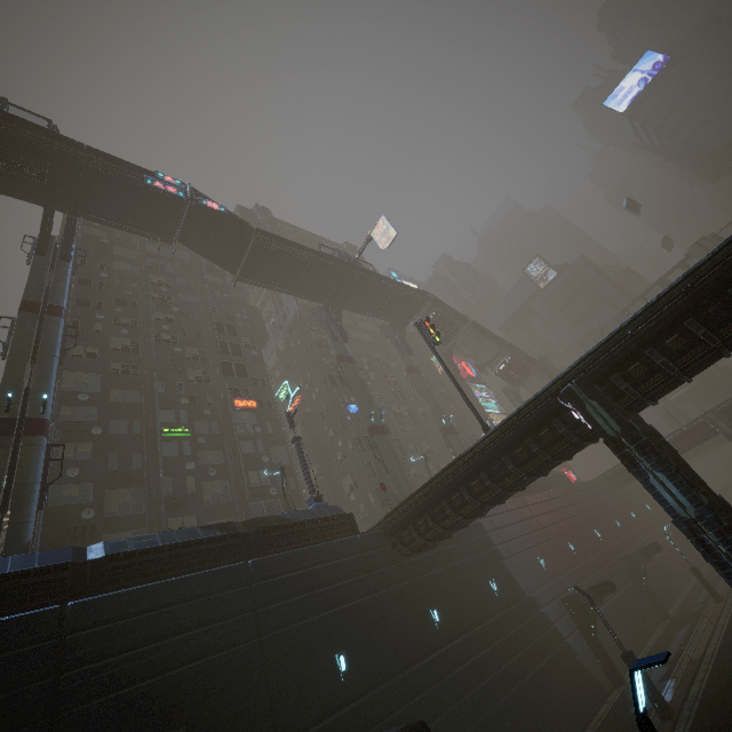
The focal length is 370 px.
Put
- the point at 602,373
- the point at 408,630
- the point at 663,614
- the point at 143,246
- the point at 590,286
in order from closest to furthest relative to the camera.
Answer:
the point at 602,373
the point at 408,630
the point at 663,614
the point at 143,246
the point at 590,286

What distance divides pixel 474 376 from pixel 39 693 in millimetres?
67448

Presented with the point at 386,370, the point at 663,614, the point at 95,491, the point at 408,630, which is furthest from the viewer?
the point at 386,370

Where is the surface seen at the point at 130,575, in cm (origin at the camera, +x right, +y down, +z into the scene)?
(-873, 780, 1359)

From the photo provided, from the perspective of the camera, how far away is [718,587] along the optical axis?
31.4 m

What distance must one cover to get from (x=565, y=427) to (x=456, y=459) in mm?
4667

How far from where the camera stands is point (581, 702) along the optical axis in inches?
796

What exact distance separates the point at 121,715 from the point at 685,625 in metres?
35.3

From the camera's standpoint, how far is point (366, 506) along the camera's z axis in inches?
1417

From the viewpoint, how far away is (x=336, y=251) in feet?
137

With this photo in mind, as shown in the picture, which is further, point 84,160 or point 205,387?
point 205,387

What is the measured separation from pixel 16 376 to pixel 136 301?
20.1m

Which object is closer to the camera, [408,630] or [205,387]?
[408,630]

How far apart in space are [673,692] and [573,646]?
494 centimetres

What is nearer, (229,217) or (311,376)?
(229,217)

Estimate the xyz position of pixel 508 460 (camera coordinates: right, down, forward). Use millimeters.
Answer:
(6034, 3998, 15508)

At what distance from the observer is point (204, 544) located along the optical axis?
50.7 feet

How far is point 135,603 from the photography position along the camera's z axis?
12.6 metres

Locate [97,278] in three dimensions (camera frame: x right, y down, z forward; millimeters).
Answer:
(-25488, -8315, 34781)

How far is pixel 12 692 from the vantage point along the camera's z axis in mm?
9930

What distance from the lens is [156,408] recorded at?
94.8ft

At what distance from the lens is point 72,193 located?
2739 cm

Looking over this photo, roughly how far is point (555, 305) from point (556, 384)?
68.4 metres
